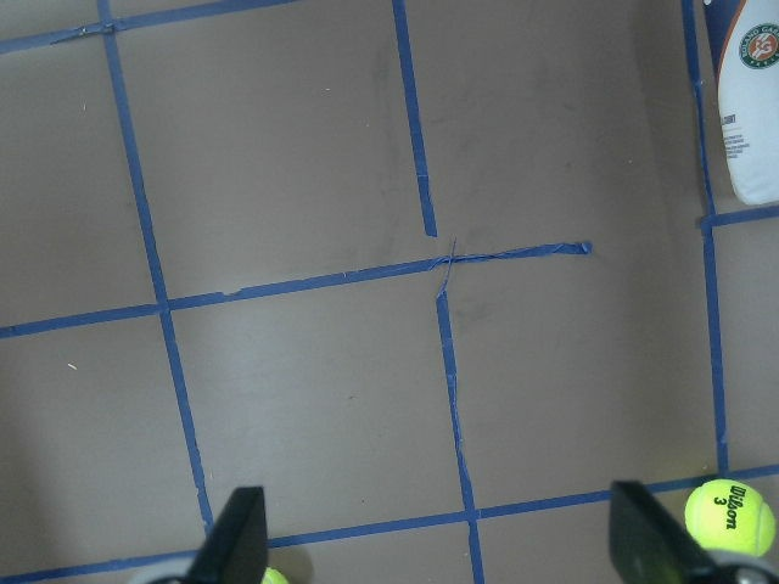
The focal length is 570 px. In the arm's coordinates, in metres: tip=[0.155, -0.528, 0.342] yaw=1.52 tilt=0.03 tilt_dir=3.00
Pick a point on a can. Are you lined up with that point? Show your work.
Can: at (755, 99)
Where the gripper would land: (408, 329)
Error right in the image ~ 0.265 m
Error up in the image ~ 0.180 m
Image right, in the arm's axes = (cos(yaw), sin(yaw)) = (cos(1.52), sin(1.52)) = (0.051, 0.999)
Image up, in the arm's axes = (-sin(yaw), cos(yaw)) = (-0.999, 0.051)
Move = error right * image right + error up * image up = 0.265 * (0.051, 0.999) + 0.180 * (-0.999, 0.051) = (-0.166, 0.274) m
Goal = tip + move = (0.155, -0.528) + (-0.166, 0.274) = (-0.011, -0.254) m
Length of the move = sqrt((-0.166)**2 + 0.274**2) = 0.320 m
Lined up (within 0.02 m)? 0.320 >= 0.02, so no
